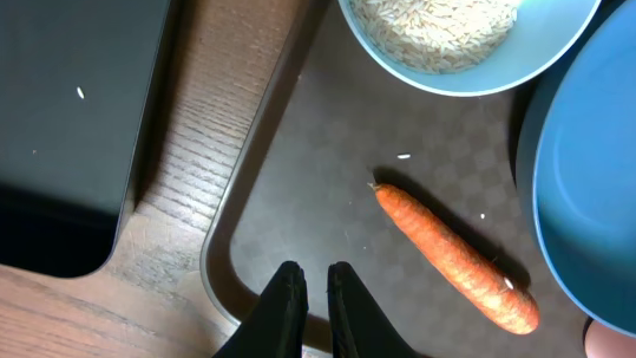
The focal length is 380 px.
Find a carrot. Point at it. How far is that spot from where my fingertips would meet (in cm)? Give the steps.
Where the fingertips would meet: at (308, 281), depth ≈ 9.5 cm
Carrot: at (504, 303), depth ≈ 21.7 cm
Forward = object depth - fingertip depth = 21.7 - 9.5 = 12.2 cm
Right of the fingertips ≈ 11.1 cm
Down from the fingertips ≈ 5.6 cm
Straight-line distance = sqrt(forward^2 + right^2 + down^2) = sqrt(12.2^2 + 11.1^2 + 5.6^2) = 17.4 cm
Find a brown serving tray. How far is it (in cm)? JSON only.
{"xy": [345, 117], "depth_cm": 21.6}
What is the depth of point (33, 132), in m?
0.211
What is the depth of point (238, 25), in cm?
20.5
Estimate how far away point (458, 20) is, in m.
0.189
